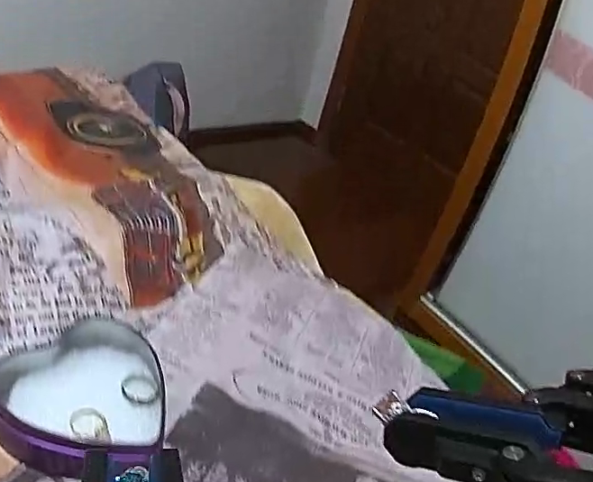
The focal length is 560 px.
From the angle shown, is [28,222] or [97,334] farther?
[28,222]

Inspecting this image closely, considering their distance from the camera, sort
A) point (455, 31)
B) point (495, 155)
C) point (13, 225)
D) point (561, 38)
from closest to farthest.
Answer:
point (13, 225), point (561, 38), point (495, 155), point (455, 31)

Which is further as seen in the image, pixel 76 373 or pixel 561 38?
pixel 561 38

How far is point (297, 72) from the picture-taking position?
89.25 inches

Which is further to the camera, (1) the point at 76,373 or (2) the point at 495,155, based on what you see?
(2) the point at 495,155

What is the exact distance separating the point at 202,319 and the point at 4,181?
316 millimetres

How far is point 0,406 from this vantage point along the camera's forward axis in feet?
0.805

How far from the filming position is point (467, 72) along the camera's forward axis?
1866mm

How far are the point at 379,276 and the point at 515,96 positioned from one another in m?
0.749

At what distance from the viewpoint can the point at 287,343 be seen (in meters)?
0.393

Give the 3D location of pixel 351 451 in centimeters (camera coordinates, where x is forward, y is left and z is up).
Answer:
(32.0, -3.8, -12.4)

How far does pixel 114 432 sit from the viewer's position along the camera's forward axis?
0.870 ft

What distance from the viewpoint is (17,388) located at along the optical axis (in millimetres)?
270

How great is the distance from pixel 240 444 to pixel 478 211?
1.149m

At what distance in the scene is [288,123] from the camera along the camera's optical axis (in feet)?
7.864

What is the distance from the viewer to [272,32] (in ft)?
6.674

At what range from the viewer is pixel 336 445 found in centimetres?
32.4

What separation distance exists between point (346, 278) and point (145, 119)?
99.1 centimetres

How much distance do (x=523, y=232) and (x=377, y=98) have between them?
106.6 cm

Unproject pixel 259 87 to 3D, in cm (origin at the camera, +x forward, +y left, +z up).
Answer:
(214.6, 12.4, 60.6)

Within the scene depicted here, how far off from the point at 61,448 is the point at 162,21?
1.635 metres

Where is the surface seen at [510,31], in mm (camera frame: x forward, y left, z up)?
(1718, -772, 723)

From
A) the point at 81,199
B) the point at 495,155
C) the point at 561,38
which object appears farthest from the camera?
the point at 495,155
